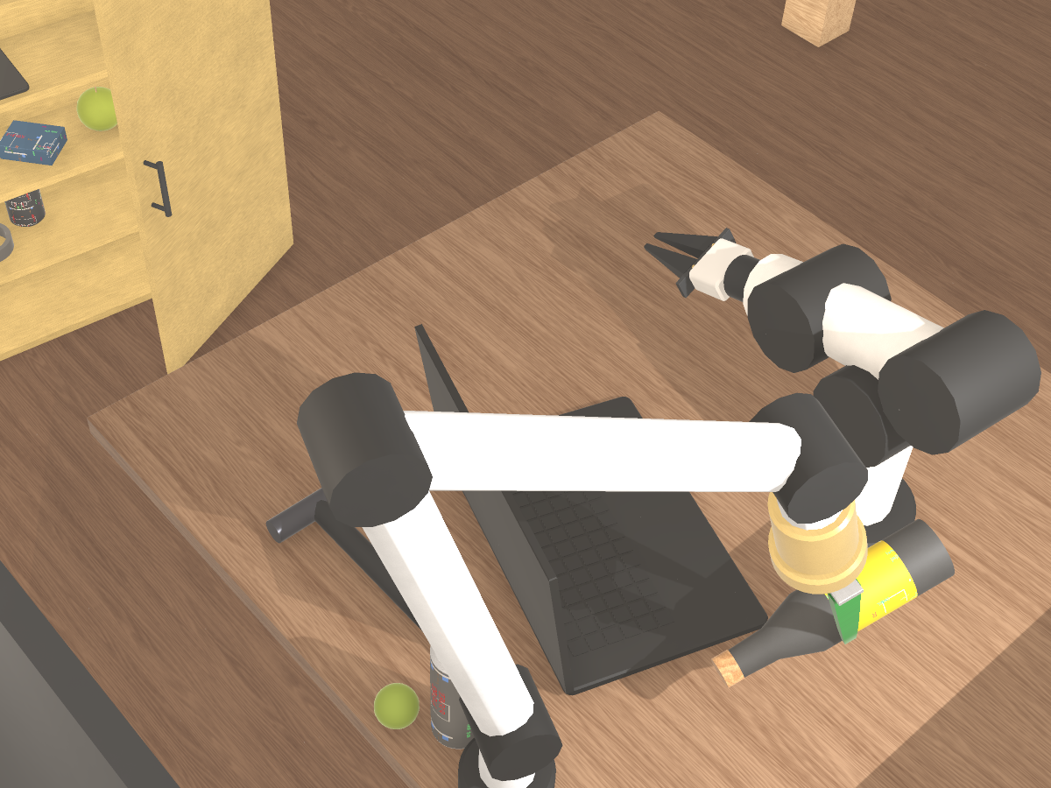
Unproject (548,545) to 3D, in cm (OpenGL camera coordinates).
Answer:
(2.4, -15.8, -153.9)

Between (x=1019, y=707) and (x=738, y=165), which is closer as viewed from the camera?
(x=1019, y=707)

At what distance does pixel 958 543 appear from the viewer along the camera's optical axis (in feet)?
5.178

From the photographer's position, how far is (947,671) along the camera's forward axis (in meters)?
1.469

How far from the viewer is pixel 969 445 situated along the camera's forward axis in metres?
1.674

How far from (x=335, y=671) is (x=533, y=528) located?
25.8cm

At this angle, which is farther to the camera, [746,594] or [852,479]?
[746,594]

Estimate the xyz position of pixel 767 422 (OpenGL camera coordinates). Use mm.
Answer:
(182, -21, -1114)

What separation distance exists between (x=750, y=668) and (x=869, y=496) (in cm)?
26.6

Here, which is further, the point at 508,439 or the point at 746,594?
the point at 746,594

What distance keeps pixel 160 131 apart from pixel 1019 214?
1788 mm

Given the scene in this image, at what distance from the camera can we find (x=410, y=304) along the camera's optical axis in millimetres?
1792

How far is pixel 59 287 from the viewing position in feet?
9.321

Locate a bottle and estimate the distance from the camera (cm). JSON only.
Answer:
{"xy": [813, 615], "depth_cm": 133.0}

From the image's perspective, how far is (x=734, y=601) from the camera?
59.11 inches

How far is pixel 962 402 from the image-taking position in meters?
1.299

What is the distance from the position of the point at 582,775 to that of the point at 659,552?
0.263 meters

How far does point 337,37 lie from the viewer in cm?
346.7

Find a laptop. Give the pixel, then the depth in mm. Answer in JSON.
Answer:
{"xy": [608, 566], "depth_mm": 1524}
